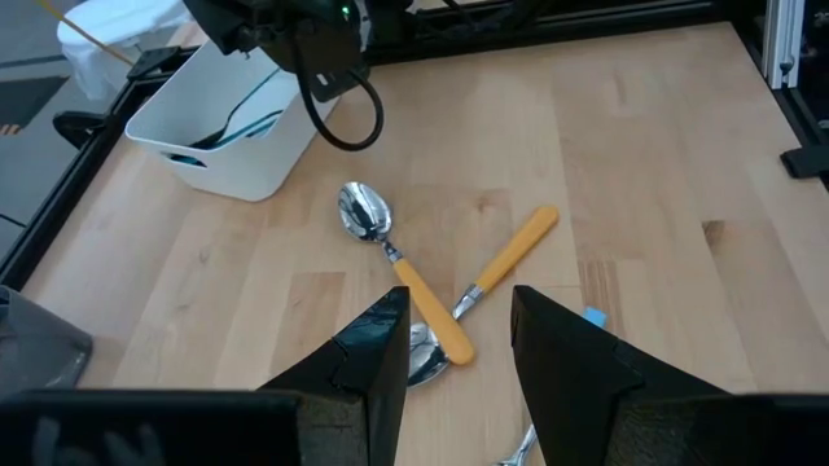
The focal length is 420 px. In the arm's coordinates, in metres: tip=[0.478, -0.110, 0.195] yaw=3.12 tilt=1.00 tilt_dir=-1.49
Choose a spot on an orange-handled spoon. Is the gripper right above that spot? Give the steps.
Orange-handled spoon: at (398, 262)
Where the gripper would land: (485, 449)
Offset right in the picture ≈ -0.056 m
Offset up in the picture ≈ 0.136 m
Picture right, in the arm's axes = (cos(yaw), sin(yaw)) = (cos(3.12), sin(3.12)) = (-1.000, 0.022)
Picture up, in the arm's axes = (-sin(yaw), cos(yaw)) = (-0.022, -1.000)
Move = offset right · picture right + offset up · picture up = -0.056 · (-1.000, 0.022) + 0.136 · (-0.022, -1.000) = (0.053, -0.137) m
New position = tip + move = (0.478, -0.110) + (0.053, -0.137) = (0.531, -0.247) m
Distance to move = √(0.053² + (-0.137)²) = 0.147 m
Lined up (within 0.02 m)? 0.147 ≥ 0.02, so no
